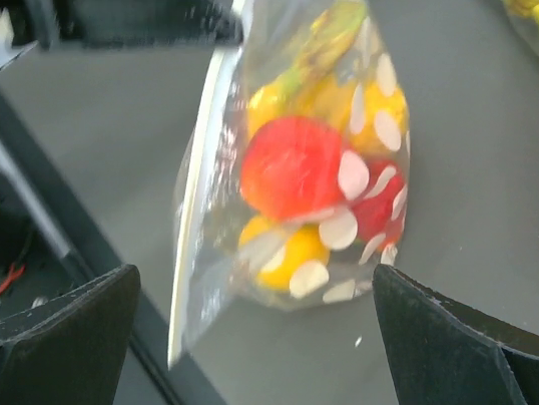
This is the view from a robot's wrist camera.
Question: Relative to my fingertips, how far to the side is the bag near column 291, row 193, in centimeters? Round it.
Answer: My estimate is 2 cm to the right.

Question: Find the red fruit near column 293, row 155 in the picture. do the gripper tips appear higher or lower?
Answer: In the picture, the gripper tips appear lower than the red fruit near column 293, row 155.

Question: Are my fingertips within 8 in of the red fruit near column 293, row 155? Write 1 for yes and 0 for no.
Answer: 1

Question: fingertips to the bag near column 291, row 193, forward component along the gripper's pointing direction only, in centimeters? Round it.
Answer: 7 cm along the approach axis.

